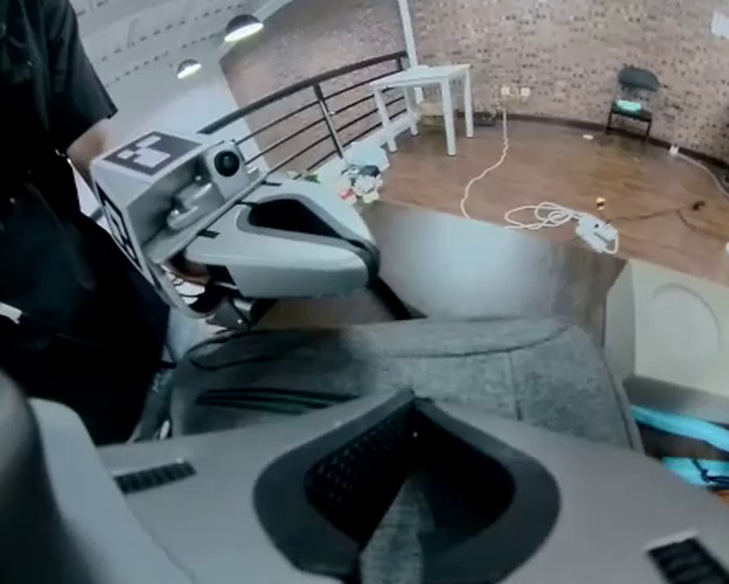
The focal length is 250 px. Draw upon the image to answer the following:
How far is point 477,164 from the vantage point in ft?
6.173

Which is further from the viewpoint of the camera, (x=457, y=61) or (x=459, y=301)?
(x=457, y=61)

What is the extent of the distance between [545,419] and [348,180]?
223.4 cm

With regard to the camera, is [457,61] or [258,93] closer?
[457,61]

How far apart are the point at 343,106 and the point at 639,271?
11.775 feet

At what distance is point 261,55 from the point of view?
3.484m

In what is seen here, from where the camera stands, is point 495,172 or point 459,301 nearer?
point 459,301

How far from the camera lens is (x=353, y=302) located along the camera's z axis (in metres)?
0.321

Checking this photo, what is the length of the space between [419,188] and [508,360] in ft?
6.740

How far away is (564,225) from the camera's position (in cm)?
123.5

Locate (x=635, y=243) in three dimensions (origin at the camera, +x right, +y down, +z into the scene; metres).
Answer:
(1.624, -0.257, 0.945)

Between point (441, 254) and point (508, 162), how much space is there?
2.131 m

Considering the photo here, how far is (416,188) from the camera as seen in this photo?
194.5cm

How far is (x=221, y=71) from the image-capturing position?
13.874 ft

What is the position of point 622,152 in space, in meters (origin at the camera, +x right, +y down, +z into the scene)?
(2.390, -1.291, 1.341)

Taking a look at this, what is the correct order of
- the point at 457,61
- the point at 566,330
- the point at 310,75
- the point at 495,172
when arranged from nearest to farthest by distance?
the point at 566,330 → the point at 495,172 → the point at 457,61 → the point at 310,75

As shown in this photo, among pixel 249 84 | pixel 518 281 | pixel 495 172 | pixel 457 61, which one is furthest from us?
pixel 249 84

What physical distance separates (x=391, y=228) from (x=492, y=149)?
2.307 meters

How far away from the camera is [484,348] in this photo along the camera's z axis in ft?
0.439

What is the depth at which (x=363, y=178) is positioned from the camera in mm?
2003

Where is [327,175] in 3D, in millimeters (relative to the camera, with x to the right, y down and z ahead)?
(-385, -1107, 2263)

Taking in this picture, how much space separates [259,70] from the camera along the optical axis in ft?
12.471

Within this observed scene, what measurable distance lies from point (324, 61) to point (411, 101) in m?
1.869
